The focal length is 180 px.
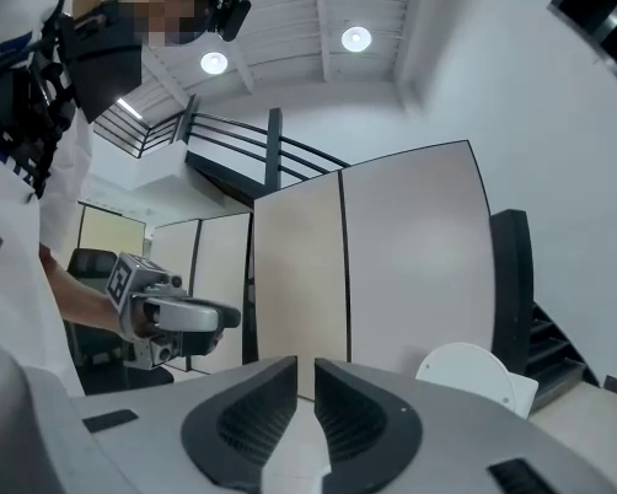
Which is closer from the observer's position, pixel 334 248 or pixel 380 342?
pixel 380 342

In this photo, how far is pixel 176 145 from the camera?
2.290m

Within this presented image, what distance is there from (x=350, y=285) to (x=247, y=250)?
1176 mm

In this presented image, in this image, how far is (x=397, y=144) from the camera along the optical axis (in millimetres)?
3338

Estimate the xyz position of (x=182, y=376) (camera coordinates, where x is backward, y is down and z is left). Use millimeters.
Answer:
(-1426, 1318, 1323)

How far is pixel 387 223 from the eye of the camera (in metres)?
1.120

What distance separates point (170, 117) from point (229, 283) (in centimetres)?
336.1

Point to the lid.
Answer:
[476, 375]

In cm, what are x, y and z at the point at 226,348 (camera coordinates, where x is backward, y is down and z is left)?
(-162.0, 101.5, 83.5)

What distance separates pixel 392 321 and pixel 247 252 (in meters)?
1.495

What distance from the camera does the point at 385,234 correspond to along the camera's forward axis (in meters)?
1.119

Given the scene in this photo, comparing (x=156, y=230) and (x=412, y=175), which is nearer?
(x=412, y=175)

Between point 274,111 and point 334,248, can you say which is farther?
point 274,111

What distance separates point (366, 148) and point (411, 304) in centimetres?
343.6

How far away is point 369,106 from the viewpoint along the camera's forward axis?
364.8cm

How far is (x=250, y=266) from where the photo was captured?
1846mm

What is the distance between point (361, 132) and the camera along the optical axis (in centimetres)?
354.5

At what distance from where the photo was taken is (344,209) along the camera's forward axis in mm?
1288
